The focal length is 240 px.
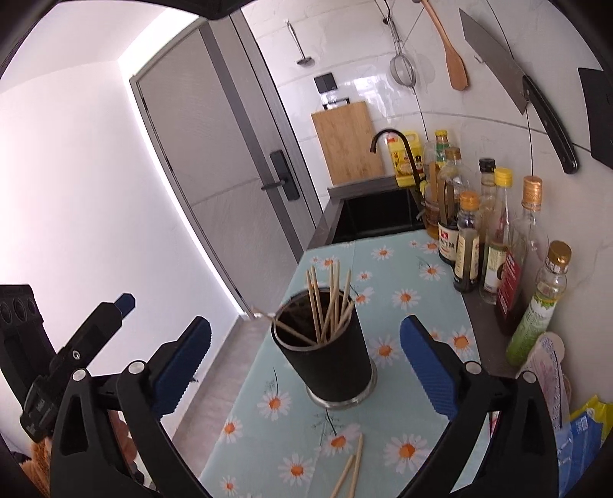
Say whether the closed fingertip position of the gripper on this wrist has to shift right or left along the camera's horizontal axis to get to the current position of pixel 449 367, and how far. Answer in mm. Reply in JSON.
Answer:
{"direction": "right", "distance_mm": 52}

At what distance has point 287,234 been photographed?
4.567 ft

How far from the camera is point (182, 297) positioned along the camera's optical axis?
1.443m

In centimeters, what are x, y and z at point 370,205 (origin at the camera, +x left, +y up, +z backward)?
(-30.4, 22.6, -103.8)

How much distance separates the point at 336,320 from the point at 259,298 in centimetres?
156.4

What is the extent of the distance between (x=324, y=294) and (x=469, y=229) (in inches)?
10.87

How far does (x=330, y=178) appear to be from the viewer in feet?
3.665

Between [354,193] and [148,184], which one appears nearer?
[354,193]

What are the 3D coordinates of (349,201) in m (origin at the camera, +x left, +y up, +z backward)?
(-0.209, 0.246, -1.053)

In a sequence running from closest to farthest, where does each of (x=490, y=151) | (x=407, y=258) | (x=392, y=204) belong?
(x=490, y=151) < (x=407, y=258) < (x=392, y=204)

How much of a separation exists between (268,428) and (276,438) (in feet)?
0.082

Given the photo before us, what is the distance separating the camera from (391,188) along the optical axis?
3.207ft

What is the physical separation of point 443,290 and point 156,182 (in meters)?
1.659

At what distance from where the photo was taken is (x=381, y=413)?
274mm

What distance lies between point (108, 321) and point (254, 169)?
1.228 m

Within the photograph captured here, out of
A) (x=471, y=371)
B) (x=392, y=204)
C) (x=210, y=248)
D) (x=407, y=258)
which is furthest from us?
(x=210, y=248)

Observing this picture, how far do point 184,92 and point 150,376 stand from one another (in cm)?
150.7

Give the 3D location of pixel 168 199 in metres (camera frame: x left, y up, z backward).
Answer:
(0.940, 0.381, -1.408)

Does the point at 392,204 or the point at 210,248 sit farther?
the point at 210,248

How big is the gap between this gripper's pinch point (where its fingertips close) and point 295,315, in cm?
19.3

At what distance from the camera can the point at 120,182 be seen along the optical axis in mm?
1053

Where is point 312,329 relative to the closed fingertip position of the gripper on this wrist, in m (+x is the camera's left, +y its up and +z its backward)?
(-0.011, -0.070, -0.196)

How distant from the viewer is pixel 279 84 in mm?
892

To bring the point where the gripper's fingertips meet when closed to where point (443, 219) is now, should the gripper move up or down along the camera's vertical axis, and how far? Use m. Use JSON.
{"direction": "up", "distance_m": 0.111}

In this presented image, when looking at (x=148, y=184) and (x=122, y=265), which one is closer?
(x=122, y=265)

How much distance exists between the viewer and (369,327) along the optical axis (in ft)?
1.393

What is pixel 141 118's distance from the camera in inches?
44.06
